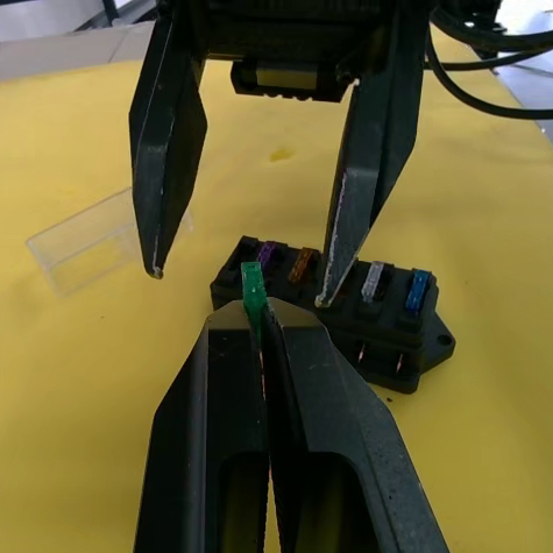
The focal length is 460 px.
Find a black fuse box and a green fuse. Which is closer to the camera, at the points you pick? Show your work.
Black fuse box: at (389, 332), depth ≈ 17.8 cm
Green fuse: at (254, 293), depth ≈ 9.4 cm
Depths: 9.4 < 17.8
Closer to the camera: green fuse
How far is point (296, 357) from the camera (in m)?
0.070
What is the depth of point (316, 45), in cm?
13.5
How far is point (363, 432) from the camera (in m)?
0.061
